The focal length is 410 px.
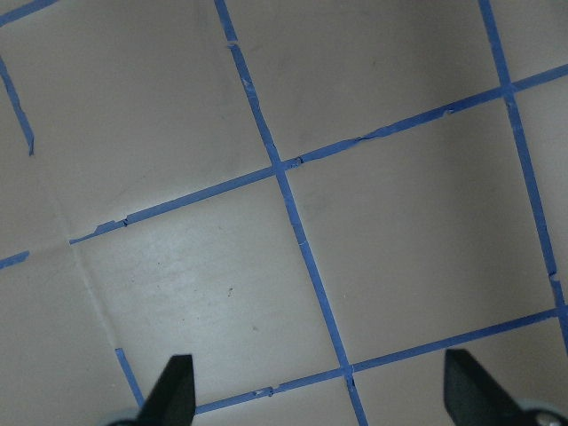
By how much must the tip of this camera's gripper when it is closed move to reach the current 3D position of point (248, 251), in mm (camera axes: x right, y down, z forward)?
(-53, -15, 295)

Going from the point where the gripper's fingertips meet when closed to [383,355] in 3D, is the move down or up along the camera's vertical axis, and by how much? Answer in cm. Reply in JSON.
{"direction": "down", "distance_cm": 10.3}

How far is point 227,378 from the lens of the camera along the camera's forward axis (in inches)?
19.06

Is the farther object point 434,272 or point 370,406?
point 370,406

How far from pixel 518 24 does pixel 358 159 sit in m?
0.196

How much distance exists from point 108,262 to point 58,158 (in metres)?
0.127

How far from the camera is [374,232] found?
1.446ft

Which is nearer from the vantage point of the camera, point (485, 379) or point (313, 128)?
point (485, 379)

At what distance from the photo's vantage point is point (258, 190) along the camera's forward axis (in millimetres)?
442

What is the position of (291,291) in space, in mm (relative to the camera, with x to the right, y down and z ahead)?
(6, 87, 459)

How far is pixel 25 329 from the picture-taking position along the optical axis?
492 millimetres

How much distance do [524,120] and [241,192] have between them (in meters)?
0.294

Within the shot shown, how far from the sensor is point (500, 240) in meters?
0.432

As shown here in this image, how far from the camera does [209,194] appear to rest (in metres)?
0.447

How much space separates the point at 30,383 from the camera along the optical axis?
0.505 metres

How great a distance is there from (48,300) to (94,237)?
100mm

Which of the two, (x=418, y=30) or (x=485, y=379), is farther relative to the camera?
(x=418, y=30)

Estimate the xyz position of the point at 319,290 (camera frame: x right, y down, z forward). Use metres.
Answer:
(0.037, 0.086, 0.457)

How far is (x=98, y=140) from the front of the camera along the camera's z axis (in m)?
0.445

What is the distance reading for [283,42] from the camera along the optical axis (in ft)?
1.355

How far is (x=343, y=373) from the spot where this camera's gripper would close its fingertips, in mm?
341

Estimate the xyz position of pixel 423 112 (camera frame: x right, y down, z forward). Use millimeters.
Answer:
(139, -101, 415)

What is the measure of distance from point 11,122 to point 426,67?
0.442 metres

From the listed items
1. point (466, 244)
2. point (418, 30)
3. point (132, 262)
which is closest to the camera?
point (418, 30)

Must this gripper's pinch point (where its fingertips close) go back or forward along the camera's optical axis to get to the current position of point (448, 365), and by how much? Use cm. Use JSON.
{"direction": "back", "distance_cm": 2.1}

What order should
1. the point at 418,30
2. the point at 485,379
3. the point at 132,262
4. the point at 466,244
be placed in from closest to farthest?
the point at 485,379 < the point at 418,30 < the point at 466,244 < the point at 132,262

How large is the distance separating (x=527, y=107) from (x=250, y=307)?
1.162ft
